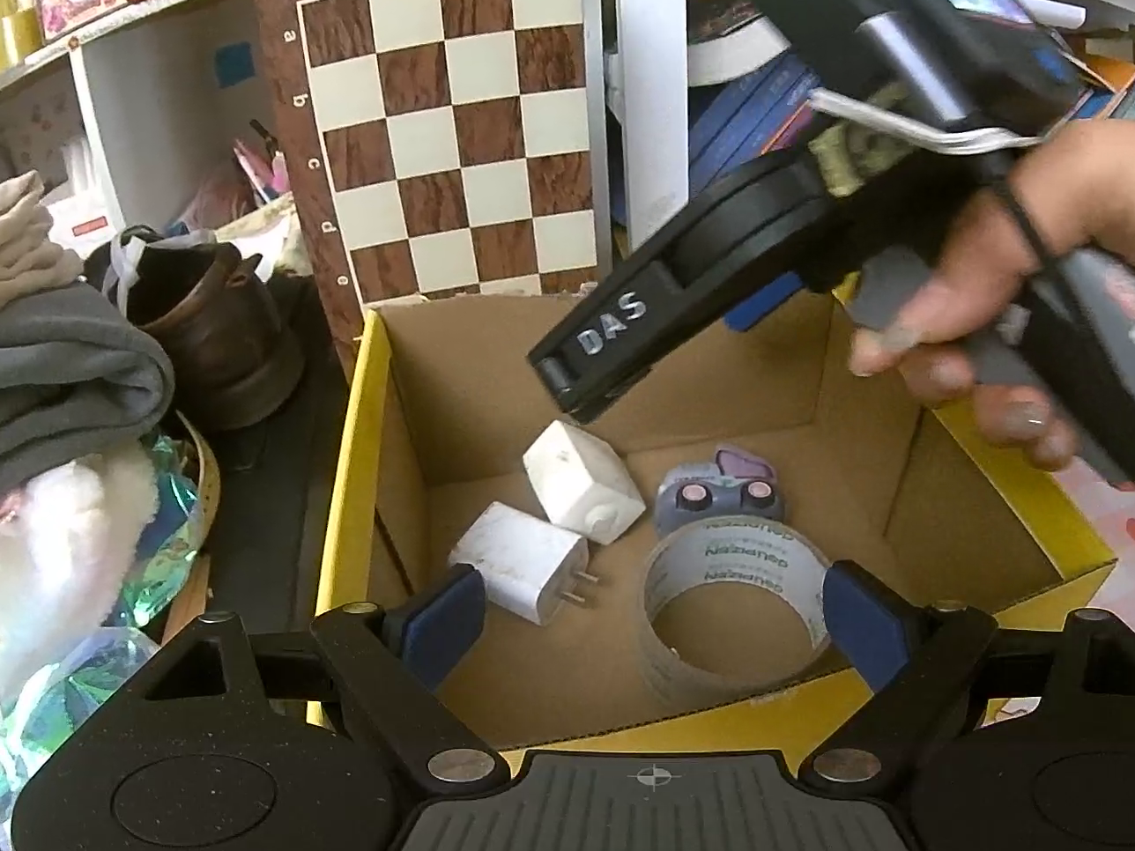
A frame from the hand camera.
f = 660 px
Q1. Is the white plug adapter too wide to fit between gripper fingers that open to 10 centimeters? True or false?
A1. false

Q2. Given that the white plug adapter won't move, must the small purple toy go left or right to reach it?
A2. left

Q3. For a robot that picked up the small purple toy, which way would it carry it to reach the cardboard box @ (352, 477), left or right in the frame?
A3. left

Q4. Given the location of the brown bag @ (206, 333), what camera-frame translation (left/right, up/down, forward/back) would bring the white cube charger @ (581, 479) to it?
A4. left: 19.8 centimeters; up: 7.2 centimeters; back: 1.9 centimeters

